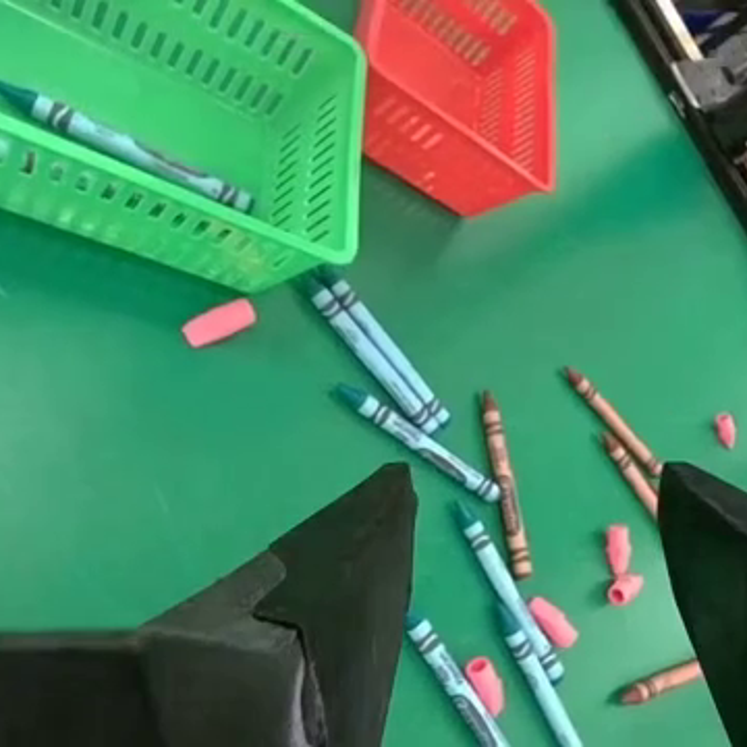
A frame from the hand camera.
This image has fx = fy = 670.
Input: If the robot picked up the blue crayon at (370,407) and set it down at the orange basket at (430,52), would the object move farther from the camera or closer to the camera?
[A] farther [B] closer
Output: A
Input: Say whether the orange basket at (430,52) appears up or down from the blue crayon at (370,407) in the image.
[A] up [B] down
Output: A
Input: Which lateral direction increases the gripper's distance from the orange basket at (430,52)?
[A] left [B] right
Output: B
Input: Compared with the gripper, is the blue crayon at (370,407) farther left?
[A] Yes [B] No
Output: A
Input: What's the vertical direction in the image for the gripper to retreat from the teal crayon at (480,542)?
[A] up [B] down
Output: A
